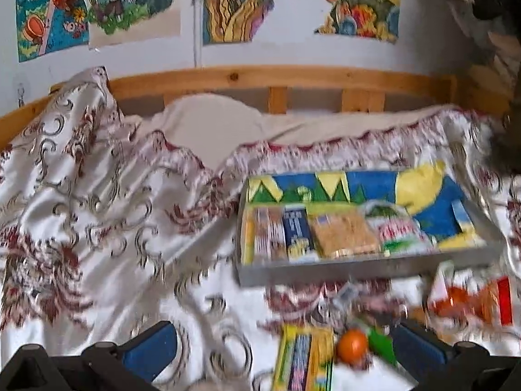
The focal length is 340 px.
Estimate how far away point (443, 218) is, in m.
0.50
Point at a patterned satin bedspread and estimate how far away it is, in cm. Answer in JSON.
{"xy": [55, 245], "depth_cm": 36.2}
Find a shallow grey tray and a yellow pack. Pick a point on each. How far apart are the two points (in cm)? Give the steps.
Shallow grey tray: pixel (356, 267), depth ≈ 38.8 cm
Yellow pack: pixel (301, 366), depth ≈ 30.6 cm
Difference across the image ≈ 11.1 cm
Depth difference = 38.8 - 30.6 = 8.2 cm
Distance = √(difference across the image² + depth difference²) = √(11.1² + 8.2²) = 13.8 cm
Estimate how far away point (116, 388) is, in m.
0.07
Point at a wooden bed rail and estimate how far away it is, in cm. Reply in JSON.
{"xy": [283, 78], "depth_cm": 77.5}
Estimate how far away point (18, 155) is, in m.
0.44
